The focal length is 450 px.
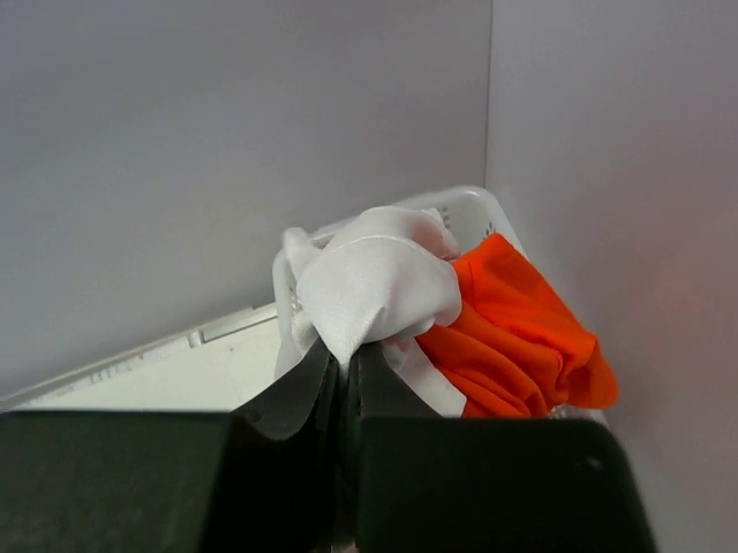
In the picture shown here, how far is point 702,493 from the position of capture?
298 millimetres

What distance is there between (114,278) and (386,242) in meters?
0.453

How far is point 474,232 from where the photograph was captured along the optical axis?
531mm

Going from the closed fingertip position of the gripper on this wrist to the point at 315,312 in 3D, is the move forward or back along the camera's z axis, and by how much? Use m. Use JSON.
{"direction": "back", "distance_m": 0.019}

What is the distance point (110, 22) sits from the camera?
284mm

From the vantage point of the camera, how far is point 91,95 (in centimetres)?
31.9

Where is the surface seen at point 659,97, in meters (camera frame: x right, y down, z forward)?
(0.137, -0.088, 0.211)

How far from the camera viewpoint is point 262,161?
41.5 cm

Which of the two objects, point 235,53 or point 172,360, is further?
point 172,360

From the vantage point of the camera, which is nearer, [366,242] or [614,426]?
[366,242]

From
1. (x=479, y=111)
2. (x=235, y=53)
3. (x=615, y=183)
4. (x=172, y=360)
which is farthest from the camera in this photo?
(x=172, y=360)

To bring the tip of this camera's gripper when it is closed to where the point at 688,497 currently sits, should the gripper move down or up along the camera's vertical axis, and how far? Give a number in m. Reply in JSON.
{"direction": "down", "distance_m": 0.135}

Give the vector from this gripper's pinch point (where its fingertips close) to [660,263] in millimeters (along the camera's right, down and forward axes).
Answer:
(172, -28, 106)

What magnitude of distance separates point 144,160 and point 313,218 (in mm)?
182

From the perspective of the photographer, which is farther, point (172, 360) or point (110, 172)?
point (172, 360)

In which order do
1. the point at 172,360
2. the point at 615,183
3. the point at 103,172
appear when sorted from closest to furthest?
the point at 615,183 → the point at 103,172 → the point at 172,360

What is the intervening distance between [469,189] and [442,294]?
1.290ft

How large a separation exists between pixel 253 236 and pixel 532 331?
0.396 m

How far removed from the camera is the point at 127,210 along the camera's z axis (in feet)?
1.377

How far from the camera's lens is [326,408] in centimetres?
8.1

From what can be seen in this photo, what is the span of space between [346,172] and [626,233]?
268mm

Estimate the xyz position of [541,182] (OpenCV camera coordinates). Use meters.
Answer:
(0.143, -0.084, 0.374)

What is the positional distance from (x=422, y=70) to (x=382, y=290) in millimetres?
308

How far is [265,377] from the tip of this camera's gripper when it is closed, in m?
0.449

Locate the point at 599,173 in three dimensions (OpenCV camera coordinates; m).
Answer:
(0.146, -0.070, 0.284)

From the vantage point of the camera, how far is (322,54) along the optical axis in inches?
13.41

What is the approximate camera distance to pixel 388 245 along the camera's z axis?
0.482 feet
